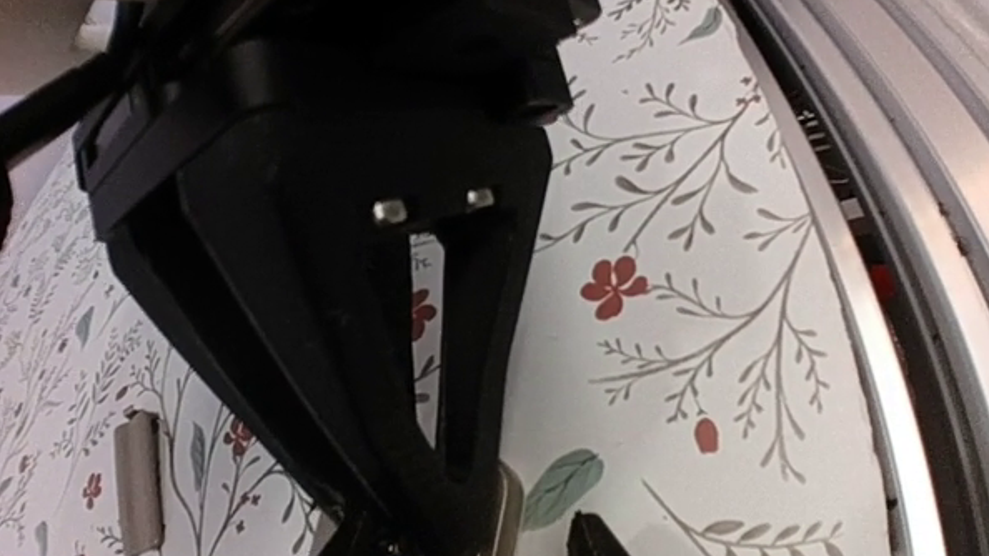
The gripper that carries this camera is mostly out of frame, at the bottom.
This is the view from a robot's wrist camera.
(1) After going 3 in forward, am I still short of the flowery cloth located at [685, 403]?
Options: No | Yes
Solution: No
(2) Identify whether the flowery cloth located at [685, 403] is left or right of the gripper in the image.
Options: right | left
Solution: right
